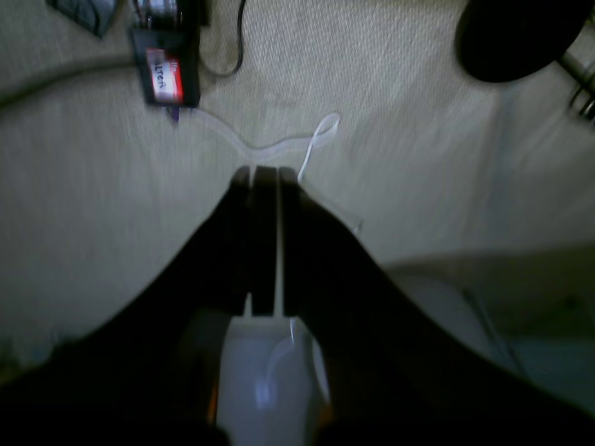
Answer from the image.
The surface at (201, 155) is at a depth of 741 mm.
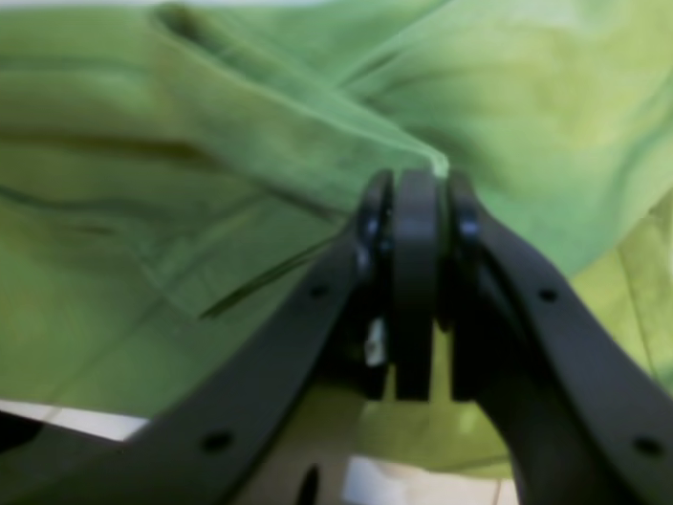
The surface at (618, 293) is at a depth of 167 mm.
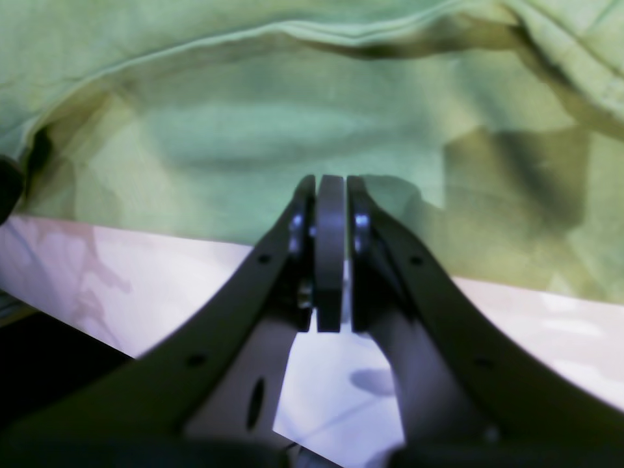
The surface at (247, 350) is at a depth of 65 mm.
